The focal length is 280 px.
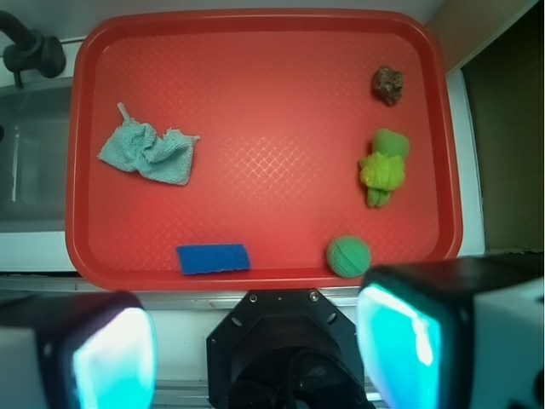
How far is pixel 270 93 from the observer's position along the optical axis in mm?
313

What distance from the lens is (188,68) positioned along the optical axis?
12.41 inches

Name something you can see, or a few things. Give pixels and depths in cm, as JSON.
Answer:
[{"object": "crumpled pale-teal cloth", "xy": [150, 154], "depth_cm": 29.0}, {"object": "green ball", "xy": [348, 256], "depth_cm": 25.7}, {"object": "red tray", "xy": [255, 34], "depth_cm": 31.9}, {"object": "yellow-green plush turtle", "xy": [384, 166], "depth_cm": 27.1}, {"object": "blue sponge", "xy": [212, 257], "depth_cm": 28.1}]

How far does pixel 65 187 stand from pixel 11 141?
9.7 cm

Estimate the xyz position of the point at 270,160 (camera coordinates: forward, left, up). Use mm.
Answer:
(306, -12, 52)

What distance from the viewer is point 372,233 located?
299 mm

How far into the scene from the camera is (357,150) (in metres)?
0.307

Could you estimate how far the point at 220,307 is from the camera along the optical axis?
11.62 inches

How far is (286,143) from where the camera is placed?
30.8 centimetres

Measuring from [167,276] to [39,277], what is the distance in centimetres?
15.4

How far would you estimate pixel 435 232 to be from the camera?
0.300 m

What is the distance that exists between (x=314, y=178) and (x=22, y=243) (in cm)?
33.8

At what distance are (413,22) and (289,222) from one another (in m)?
0.275

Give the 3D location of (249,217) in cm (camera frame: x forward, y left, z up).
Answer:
(30.1, 1.0, -1.0)

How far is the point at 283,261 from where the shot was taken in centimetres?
29.7
